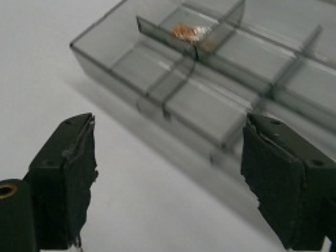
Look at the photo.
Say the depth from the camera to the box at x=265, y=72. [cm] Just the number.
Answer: 22.2
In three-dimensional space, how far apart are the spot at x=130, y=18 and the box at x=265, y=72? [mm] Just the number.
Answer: 111
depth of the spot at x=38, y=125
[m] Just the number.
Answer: 0.223
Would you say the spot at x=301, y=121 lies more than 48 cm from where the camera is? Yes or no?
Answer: no
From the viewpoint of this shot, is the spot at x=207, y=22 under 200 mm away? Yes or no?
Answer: no
